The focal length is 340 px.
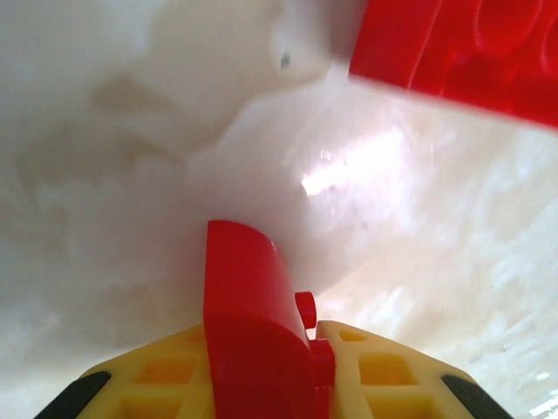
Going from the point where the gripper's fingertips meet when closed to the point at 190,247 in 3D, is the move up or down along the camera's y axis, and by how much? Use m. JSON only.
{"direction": "up", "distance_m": 0.026}

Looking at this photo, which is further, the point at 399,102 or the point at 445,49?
the point at 399,102

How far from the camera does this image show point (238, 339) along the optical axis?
0.061m

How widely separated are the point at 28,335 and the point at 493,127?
13.0 cm

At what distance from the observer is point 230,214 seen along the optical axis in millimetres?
81

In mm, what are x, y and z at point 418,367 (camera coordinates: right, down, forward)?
(28, 30, 66)

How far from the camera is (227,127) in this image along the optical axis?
0.236 ft

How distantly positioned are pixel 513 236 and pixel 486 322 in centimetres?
4.2

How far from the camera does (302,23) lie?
0.066 m

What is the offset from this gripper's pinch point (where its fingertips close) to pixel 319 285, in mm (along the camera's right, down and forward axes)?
(13, -13, 7)

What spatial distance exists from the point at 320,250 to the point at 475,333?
0.090m

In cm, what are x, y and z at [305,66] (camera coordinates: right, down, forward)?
(0.7, -3.0, 7.0)

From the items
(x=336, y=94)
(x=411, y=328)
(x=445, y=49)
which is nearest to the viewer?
(x=445, y=49)

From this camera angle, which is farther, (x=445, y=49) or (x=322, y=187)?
(x=322, y=187)

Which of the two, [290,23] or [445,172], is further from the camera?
[445,172]

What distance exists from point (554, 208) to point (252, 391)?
116 millimetres

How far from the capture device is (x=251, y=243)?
0.078 metres

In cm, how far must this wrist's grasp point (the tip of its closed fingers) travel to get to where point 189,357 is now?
3.0

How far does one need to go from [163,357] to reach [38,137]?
0.162 feet

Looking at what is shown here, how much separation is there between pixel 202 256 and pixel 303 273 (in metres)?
0.029

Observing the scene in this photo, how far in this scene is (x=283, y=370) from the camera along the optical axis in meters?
0.064

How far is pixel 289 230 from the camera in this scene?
0.290 feet

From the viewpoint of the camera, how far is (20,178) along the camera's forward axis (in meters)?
0.065

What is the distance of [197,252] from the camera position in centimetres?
8.4

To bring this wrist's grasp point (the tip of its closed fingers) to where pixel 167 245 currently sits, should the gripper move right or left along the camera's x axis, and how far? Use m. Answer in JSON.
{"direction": "left", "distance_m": 0.026}

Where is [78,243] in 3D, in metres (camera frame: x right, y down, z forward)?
(-0.043, 0.007, 0.074)

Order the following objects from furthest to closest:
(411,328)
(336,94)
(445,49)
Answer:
1. (411,328)
2. (336,94)
3. (445,49)
